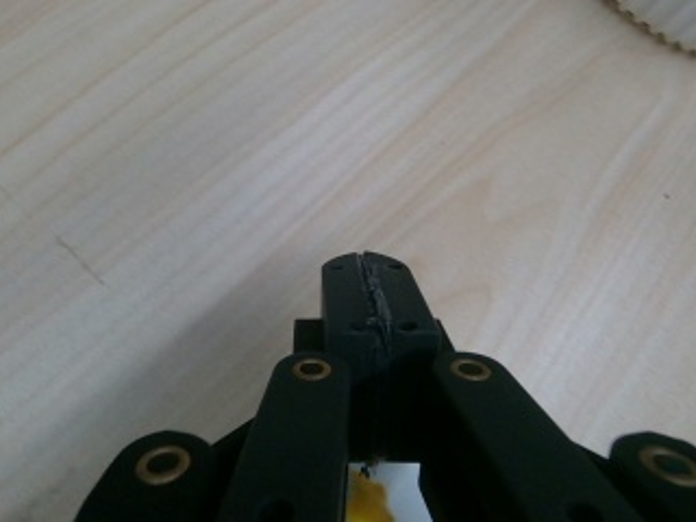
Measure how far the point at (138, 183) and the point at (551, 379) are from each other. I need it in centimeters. 13.6 cm
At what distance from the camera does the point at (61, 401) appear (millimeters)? 116 mm
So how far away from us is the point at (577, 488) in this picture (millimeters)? 51 mm
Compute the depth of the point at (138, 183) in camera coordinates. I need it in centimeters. 13.7 cm
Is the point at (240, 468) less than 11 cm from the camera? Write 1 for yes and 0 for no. 1
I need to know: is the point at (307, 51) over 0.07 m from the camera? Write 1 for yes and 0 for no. 1
